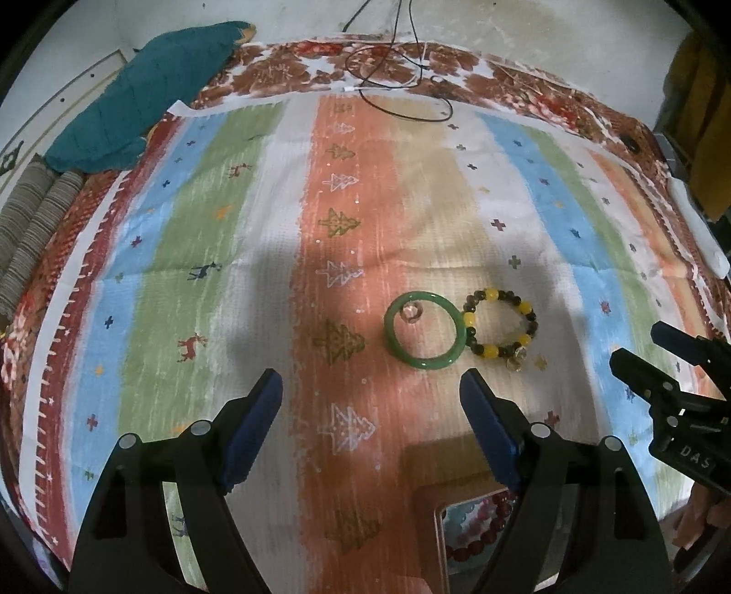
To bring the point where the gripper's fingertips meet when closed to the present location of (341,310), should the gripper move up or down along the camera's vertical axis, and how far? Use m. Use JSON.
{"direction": "up", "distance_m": 0.027}

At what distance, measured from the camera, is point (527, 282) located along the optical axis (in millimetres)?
269

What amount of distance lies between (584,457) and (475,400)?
49 millimetres

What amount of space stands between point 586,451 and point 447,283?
0.21 metres

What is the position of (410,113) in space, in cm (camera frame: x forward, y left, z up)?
(41.2, -7.1, 33.2)

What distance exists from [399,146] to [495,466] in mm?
396

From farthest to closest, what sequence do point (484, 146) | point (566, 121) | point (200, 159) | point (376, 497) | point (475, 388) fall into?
point (566, 121) > point (484, 146) > point (200, 159) > point (376, 497) > point (475, 388)

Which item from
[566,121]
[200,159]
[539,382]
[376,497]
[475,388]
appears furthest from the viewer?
[566,121]

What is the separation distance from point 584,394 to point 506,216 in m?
0.23

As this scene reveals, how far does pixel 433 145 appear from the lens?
37.0 centimetres

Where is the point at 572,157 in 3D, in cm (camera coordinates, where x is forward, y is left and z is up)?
(43.9, -44.4, 31.6)

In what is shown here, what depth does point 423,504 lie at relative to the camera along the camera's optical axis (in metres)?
0.16

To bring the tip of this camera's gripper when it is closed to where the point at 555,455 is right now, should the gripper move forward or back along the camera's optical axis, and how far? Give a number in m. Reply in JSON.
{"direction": "back", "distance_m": 0.071}

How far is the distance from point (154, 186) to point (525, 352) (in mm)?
528

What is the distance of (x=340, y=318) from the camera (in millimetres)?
233

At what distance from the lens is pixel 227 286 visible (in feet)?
0.78

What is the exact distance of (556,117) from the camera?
52.5cm

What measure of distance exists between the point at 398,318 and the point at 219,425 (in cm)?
18.3

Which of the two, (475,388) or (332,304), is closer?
(475,388)

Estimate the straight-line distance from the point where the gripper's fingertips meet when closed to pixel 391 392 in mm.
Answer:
87

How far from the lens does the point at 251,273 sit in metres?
0.25

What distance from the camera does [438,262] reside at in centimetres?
27.3

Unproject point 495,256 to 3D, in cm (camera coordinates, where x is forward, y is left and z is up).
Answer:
(28.1, -13.5, 4.9)

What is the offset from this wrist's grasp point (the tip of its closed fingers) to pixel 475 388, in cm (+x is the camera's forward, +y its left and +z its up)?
(-3.1, -4.1, 0.1)

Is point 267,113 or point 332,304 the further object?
point 267,113

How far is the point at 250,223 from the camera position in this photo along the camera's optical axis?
27.4 cm

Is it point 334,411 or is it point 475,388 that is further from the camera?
point 334,411
